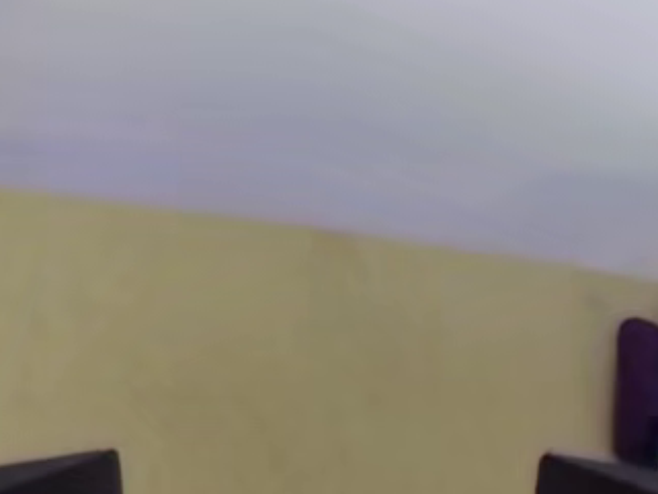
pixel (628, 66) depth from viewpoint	65.4 centimeters
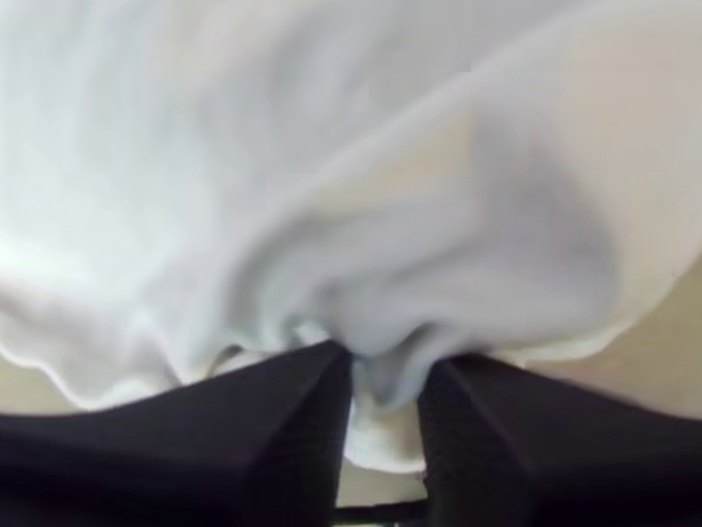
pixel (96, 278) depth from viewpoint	12.6 centimeters
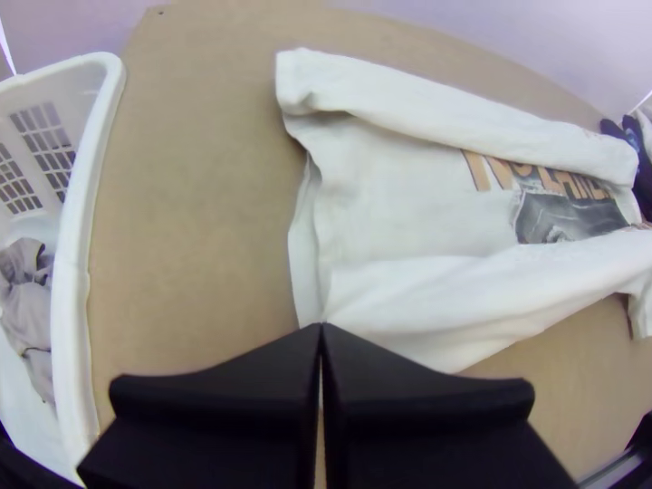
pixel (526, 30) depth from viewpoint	46.6 centimeters
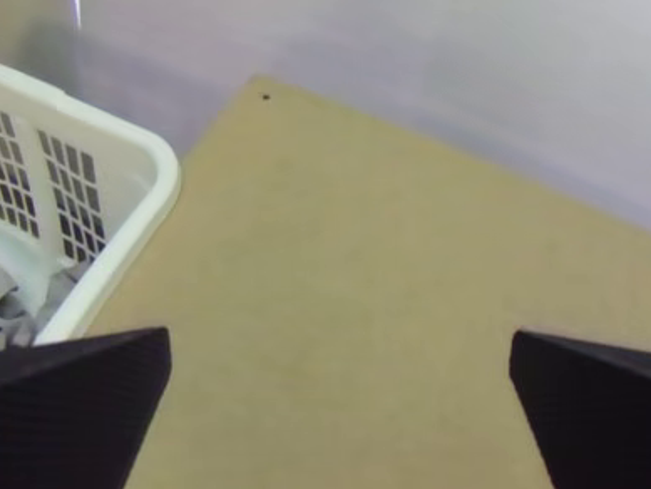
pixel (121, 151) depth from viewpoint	46.4 centimeters
